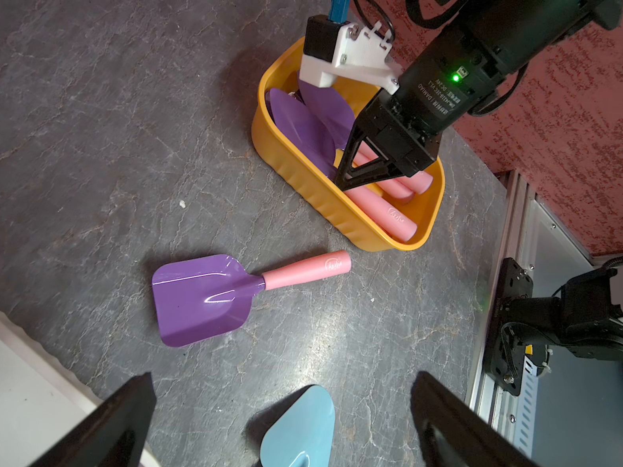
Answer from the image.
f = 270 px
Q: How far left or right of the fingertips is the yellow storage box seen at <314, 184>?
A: right by 3.7 cm
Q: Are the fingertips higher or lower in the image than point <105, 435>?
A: higher
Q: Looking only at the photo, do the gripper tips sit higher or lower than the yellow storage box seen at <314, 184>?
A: lower
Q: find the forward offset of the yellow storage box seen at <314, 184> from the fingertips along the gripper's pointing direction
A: about 21.4 cm
